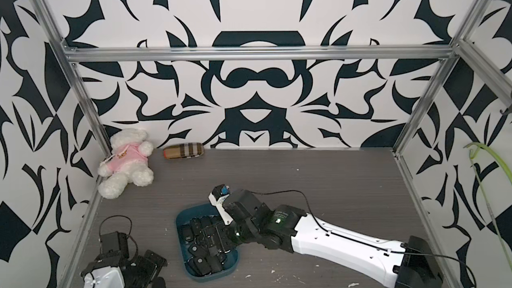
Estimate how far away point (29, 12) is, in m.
0.811
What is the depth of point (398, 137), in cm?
123.2
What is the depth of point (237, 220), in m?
0.622
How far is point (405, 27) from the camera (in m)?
0.908
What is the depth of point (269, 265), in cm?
92.2
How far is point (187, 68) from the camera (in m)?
0.995
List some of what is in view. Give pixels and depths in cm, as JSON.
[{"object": "black car key", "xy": [207, 241], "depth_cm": 69.1}, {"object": "black car key box front", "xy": [197, 266], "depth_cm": 89.1}, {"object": "black car key", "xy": [188, 233], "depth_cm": 96.2}, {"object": "black car key right side", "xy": [225, 245], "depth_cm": 69.3}, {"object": "black car key", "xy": [199, 255], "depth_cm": 91.5}, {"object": "teal plastic storage box", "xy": [186, 213], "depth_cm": 96.7}]
